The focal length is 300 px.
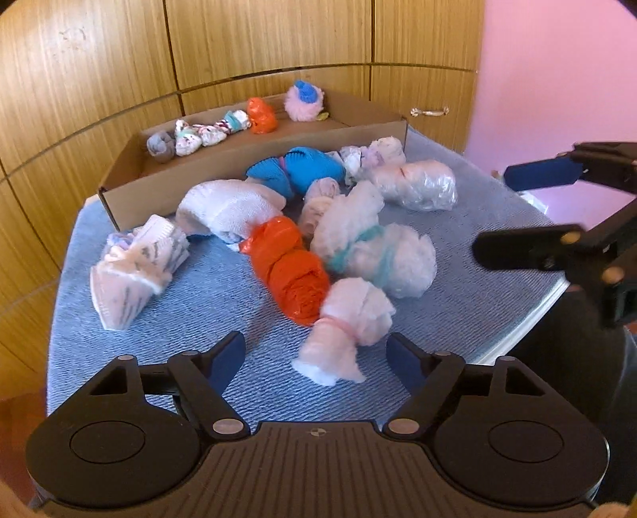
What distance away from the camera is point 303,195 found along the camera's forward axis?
252mm

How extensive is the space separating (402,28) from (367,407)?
2.057ft

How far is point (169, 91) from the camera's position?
0.35 m

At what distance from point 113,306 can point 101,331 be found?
0.05 metres

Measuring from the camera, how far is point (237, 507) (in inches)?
1.46

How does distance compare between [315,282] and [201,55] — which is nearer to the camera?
[315,282]

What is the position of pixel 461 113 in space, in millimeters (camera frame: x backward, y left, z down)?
(-625, -364, -407)

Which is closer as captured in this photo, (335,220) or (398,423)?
(398,423)

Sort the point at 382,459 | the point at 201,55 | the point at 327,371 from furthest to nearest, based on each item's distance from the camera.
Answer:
the point at 201,55, the point at 327,371, the point at 382,459

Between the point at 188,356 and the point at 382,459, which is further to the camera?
the point at 188,356

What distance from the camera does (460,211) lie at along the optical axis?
9.78 inches

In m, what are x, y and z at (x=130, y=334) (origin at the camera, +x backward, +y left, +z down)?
(-0.175, 0.133, 0.045)

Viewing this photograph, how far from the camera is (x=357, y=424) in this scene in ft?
0.20

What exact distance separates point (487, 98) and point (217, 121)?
0.65 m

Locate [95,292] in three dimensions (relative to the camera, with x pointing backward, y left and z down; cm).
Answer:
(-14.9, 14.4, 1.4)

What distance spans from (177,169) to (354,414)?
238mm

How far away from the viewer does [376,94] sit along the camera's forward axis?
507 mm

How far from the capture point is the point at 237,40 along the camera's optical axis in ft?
1.12

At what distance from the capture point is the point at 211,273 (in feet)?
0.68

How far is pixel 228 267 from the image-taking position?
21.3cm

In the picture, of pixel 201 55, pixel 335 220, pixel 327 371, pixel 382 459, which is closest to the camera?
pixel 382 459

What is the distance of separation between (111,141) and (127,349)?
14.68 inches

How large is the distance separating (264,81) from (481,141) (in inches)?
22.80
